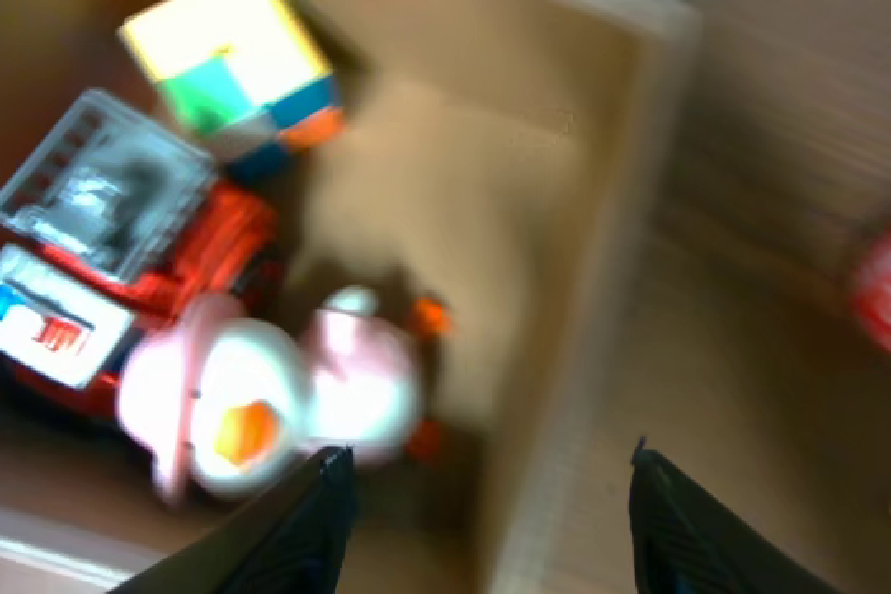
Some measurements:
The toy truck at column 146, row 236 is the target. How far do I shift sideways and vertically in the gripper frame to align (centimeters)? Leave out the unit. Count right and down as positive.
(-9.7, -2.3)
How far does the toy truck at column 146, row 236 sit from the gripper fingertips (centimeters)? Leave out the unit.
12.3
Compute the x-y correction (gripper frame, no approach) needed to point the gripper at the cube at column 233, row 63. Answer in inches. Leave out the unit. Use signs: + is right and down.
(-3.4, -2.7)
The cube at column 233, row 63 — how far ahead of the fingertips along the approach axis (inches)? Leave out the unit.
4.9
